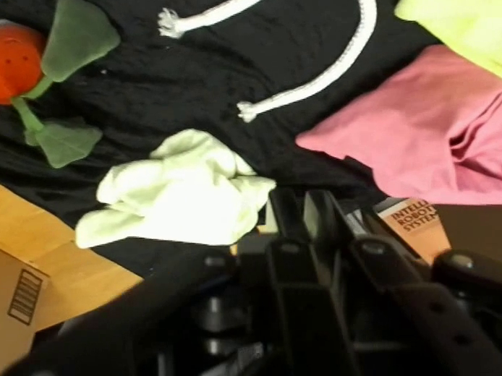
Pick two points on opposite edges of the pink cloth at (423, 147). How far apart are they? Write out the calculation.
True size ≈ 15.6 cm
Opposite edges: (397, 196), (471, 63)
Size in pixels = √((471 − 397)² + (196 − 63)²) = 152 px
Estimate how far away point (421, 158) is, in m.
0.503
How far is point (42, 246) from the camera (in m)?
0.773
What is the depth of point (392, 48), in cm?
51.9
